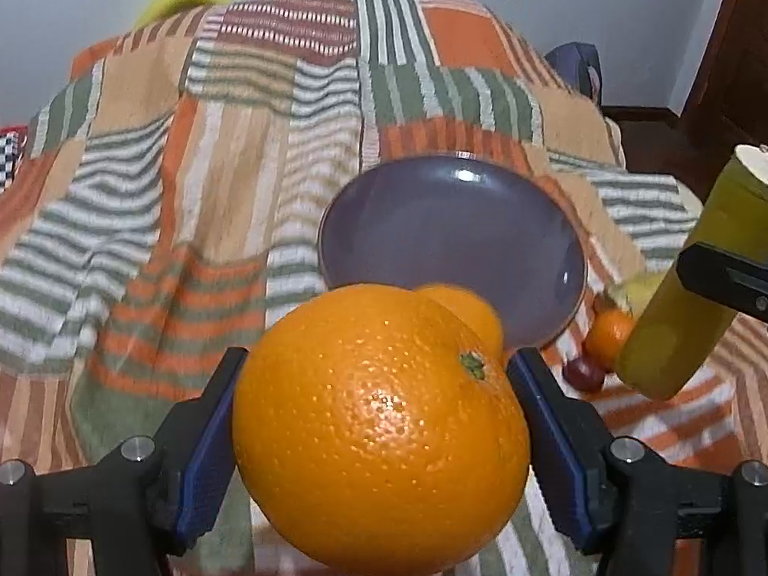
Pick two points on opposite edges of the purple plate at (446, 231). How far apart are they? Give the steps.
True span: about 19.5 cm
Opposite edges: (334, 199), (584, 285)
Span in pixels = sqrt((584 - 334)^2 + (285 - 199)^2) = 264 px
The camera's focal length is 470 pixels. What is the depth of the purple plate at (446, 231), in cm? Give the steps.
Depth = focal length * true span / span in pixels = 470 * 19.5 / 264 = 34.7 cm
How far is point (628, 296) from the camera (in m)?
0.29
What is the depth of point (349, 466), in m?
0.07
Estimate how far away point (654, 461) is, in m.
0.07
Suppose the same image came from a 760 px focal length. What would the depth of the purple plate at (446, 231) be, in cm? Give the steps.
Depth = focal length * true span / span in pixels = 760 * 19.5 / 264 = 56.1 cm
